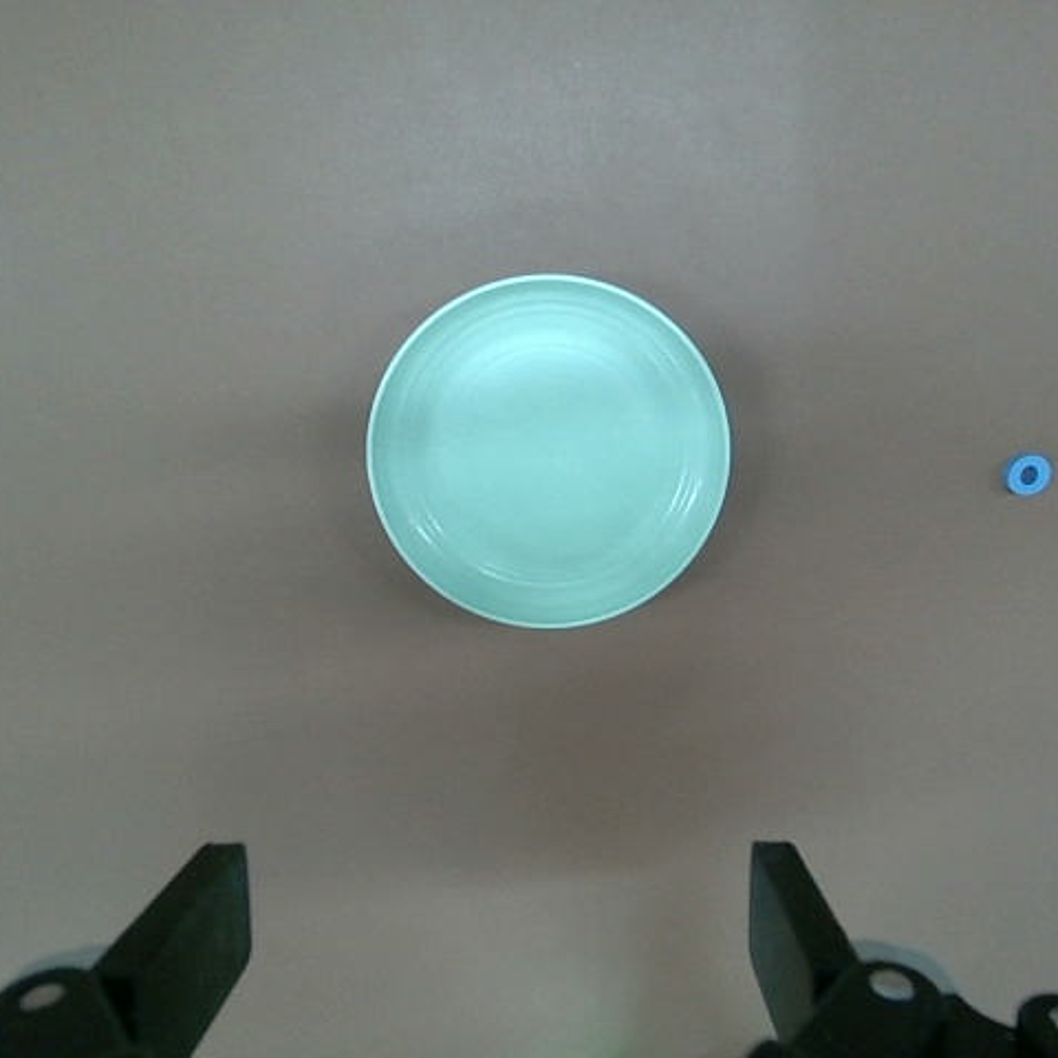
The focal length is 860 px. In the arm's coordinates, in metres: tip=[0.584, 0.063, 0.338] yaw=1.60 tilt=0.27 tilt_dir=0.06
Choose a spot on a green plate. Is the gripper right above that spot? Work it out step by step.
Green plate: pixel (552, 430)
Spot straight below the gripper: (531, 437)
Gap right in the image ≈ 0.012 m
Gap up in the image ≈ 0.003 m
Image right, in the arm's axes = (cos(yaw), sin(yaw)) = (cos(1.60), sin(1.60)) = (-0.029, 1.000)
Image up, in the arm's axes = (-sin(yaw), cos(yaw)) = (-1.000, -0.029)
Move = gap right * image right + gap up * image up = 0.012 * (-0.029, 1.000) + 0.003 * (-1.000, -0.029) = (-0.003, 0.012) m
Target = tip + move = (0.584, 0.063) + (-0.003, 0.012) = (0.581, 0.075) m
Distance to move = sqrt((-0.003)^2 + 0.012^2) = 0.012 m
Lined up (within 0.02 m)? 0.012 < 0.02, so yes
